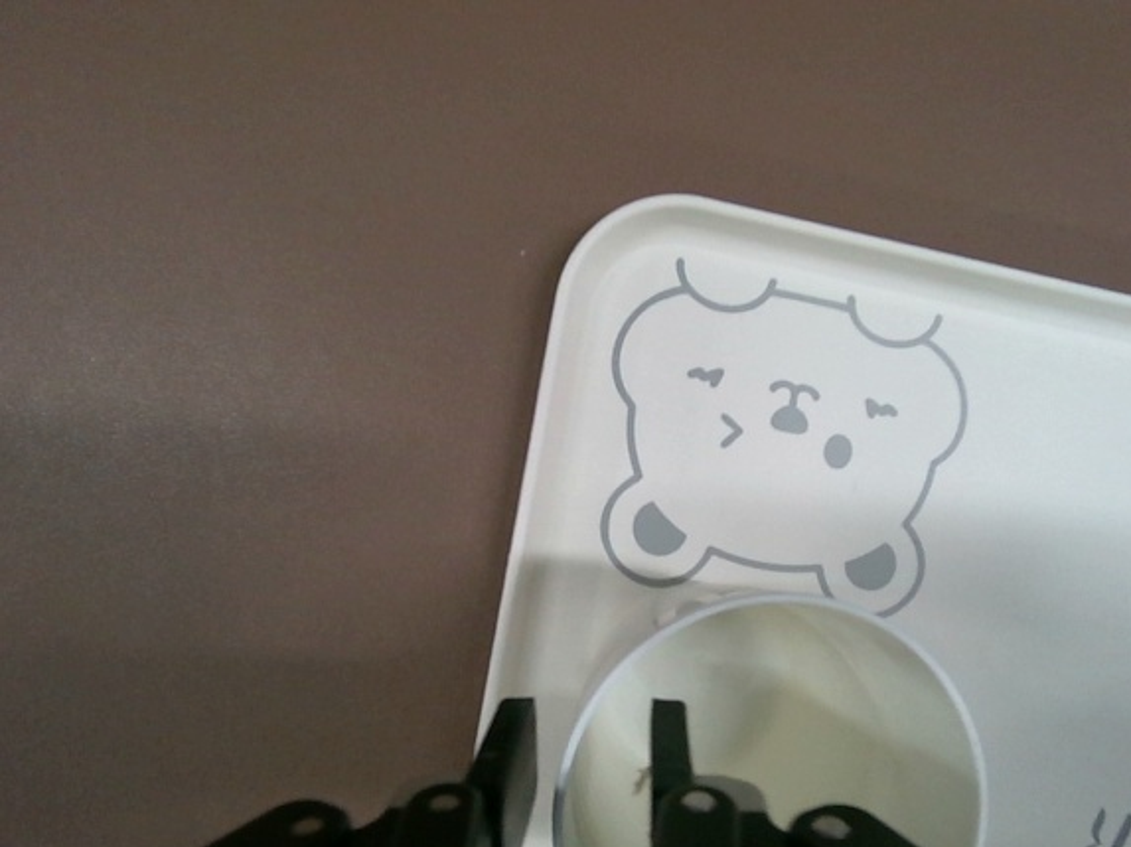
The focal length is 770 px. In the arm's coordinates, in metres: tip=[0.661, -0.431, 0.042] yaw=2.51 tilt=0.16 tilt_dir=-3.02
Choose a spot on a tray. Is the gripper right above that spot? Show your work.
Tray: at (1001, 459)
Going straight down, the gripper lands at: (583, 728)
Gap right in the image ≈ 0.124 m
Gap up in the image ≈ 0.068 m
Image right, in the arm's axes = (cos(yaw), sin(yaw)) = (cos(2.51), sin(2.51)) = (-0.807, 0.590)
Image up, in the arm's axes = (-sin(yaw), cos(yaw)) = (-0.590, -0.807)
Move = gap right × image right + gap up × image up = 0.124 × (-0.807, 0.590) + 0.068 × (-0.590, -0.807) = (-0.140, 0.018) m
New position = tip + move = (0.661, -0.431) + (-0.140, 0.018) = (0.521, -0.413) m
Length of the move = √((-0.140)² + 0.018²) = 0.141 m
Lined up (within 0.02 m)? 0.141 ≥ 0.02, so no
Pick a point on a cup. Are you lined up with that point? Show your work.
Cup: at (818, 705)
Going straight down, the gripper lands at: (583, 728)
Gap right in the image ≈ 0.061 m
Gap up in the image ≈ 0.003 m
Image right, in the arm's axes = (cos(yaw), sin(yaw)) = (cos(2.51), sin(2.51)) = (-0.807, 0.590)
Image up, in the arm's axes = (-sin(yaw), cos(yaw)) = (-0.590, -0.807)
Move = gap right × image right + gap up × image up = 0.061 × (-0.807, 0.590) + 0.003 × (-0.590, -0.807) = (-0.051, 0.034) m
New position = tip + move = (0.661, -0.431) + (-0.051, 0.034) = (0.610, -0.397) m
Length of the move = √((-0.051)² + 0.034²) = 0.061 m
Lined up (within 0.02 m)? 0.061 ≥ 0.02, so no
